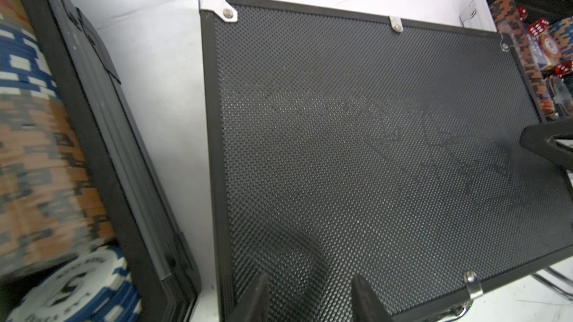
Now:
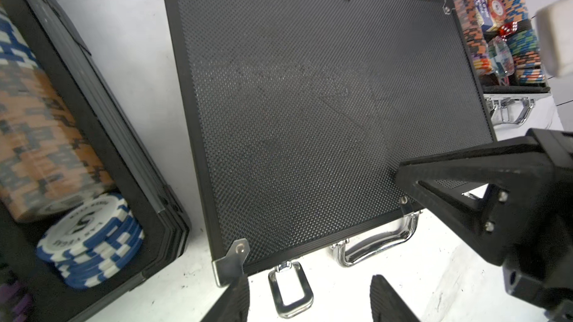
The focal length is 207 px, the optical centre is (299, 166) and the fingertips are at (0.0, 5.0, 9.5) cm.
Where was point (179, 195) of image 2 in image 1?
[191, 243]
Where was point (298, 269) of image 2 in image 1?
out of view
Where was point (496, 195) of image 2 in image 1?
out of view
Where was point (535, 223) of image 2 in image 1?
out of view
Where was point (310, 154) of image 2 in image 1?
[353, 211]
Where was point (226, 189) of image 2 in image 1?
[248, 254]
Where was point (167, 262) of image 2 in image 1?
out of view
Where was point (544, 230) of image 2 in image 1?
out of view
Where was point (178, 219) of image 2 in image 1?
[185, 285]
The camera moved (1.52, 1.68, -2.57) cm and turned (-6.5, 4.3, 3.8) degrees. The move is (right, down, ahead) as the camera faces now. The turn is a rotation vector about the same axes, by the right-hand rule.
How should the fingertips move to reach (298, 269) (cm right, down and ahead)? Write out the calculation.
In image 1: out of view, so can't triangulate
Depth ≈ 16.7 cm
Right of the camera ≈ 0.0 cm
Down from the camera ≈ 7.7 cm
Offset = (right, down, depth) − fingertips = (0.0, 7.7, 16.7) − (0.0, 5.0, 9.5) = (0.0, 2.7, 7.2) cm
Is that point where the fingertips would close? no
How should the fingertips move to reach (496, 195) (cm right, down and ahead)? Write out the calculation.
In image 1: out of view, so can't triangulate
Depth ≈ 12.4 cm
Right of the camera = (x − centre x) × depth ÷ focal length = (496 − 299) × 12.4 ÷ 207 = 11.8 cm
Down from the camera = (y − centre y) × depth ÷ focal length = (195 − 166) × 12.4 ÷ 207 = 1.7 cm
Offset = (right, down, depth) − fingertips = (11.8, 1.7, 12.4) − (0.0, 5.0, 9.5) = (11.8, -3.3, 2.9) cm
Is that point where the fingertips would close? no
